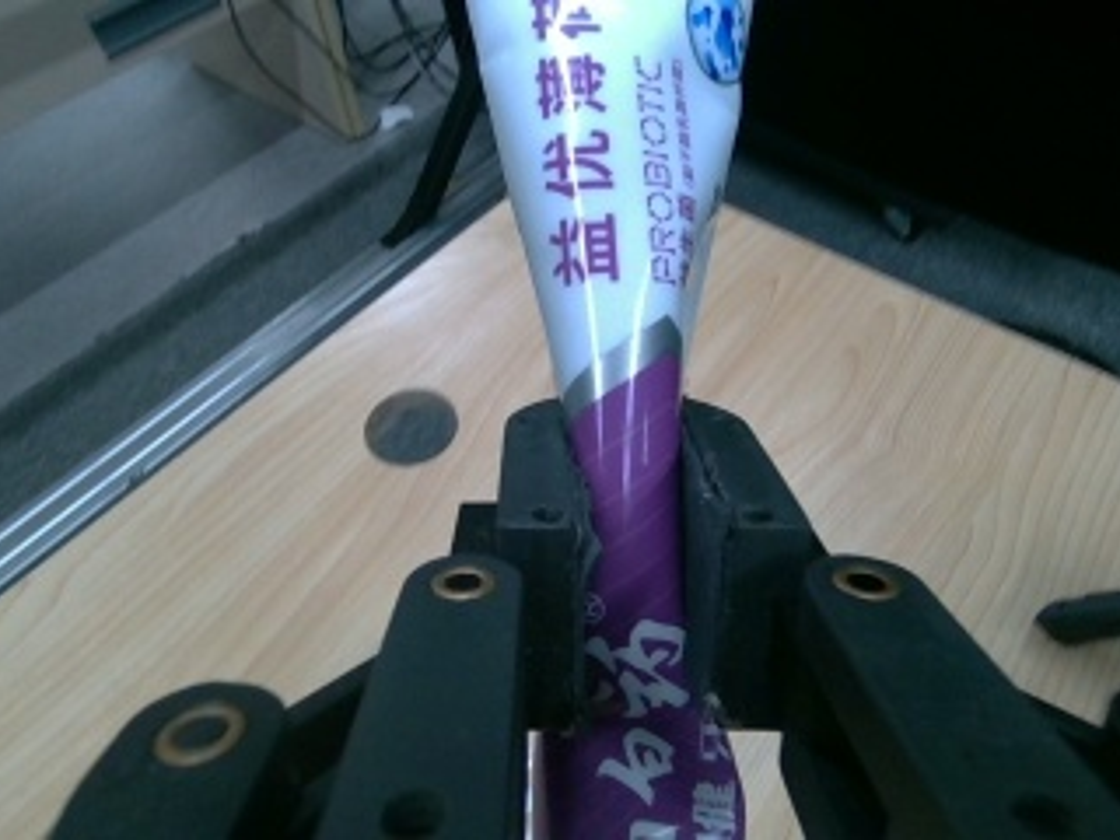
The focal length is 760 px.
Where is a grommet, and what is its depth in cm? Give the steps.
Position in the image: (414, 425)
Endpoints: (365, 428), (456, 428)
Apparent span = 456 - 365 = 91 px
Physical span ≈ 4.9 cm
Distance = focal length · physical span / apparent span = 760 · 4.9 / 91 = 40.9 cm
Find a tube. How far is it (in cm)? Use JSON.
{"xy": [624, 225], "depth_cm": 8.9}
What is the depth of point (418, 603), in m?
0.07
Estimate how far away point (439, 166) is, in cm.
136.2
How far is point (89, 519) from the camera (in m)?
1.10
